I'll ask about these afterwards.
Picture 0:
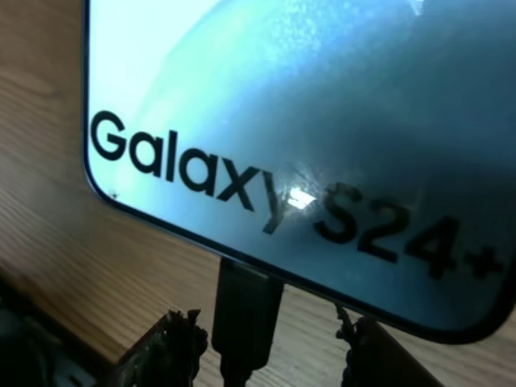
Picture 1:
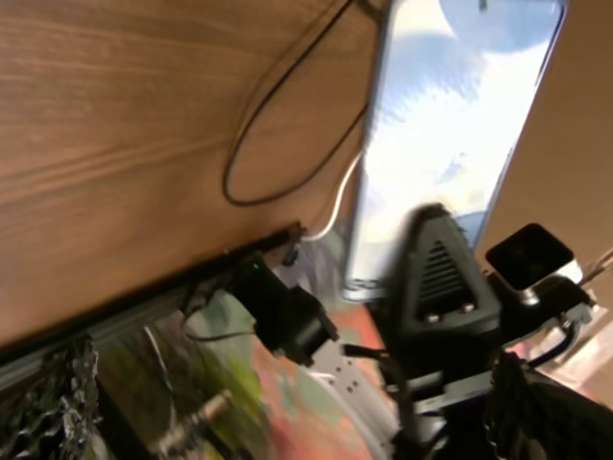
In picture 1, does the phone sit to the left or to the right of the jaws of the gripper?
Right.

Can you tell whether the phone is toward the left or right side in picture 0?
Right.

